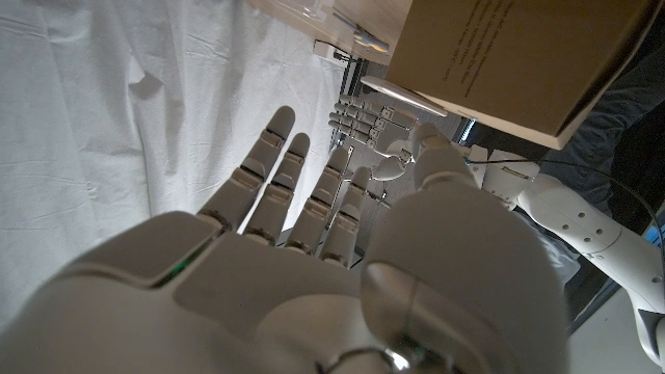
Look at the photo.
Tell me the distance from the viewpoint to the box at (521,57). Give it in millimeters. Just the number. 161
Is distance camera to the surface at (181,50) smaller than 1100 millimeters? yes
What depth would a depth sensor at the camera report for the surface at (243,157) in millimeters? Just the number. 838
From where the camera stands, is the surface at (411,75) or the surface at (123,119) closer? surface at (411,75)
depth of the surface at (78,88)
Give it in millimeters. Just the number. 484
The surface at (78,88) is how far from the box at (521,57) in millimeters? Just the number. 743
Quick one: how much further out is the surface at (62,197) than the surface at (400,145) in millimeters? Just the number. 78
